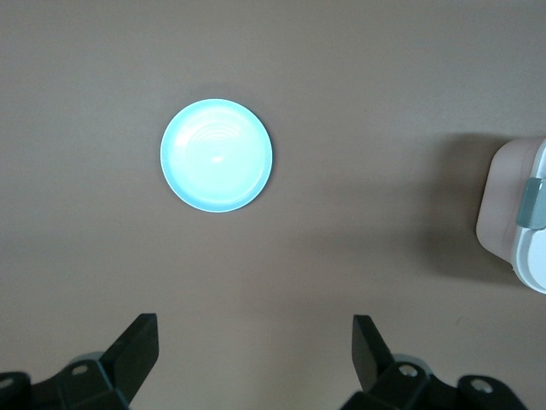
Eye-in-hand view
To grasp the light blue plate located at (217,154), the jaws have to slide left.
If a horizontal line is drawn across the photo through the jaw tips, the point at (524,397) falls below it.
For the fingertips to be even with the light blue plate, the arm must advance 406 millimeters.
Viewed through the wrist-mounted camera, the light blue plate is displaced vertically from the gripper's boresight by 119 millimeters up.
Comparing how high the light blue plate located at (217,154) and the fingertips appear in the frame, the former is higher.
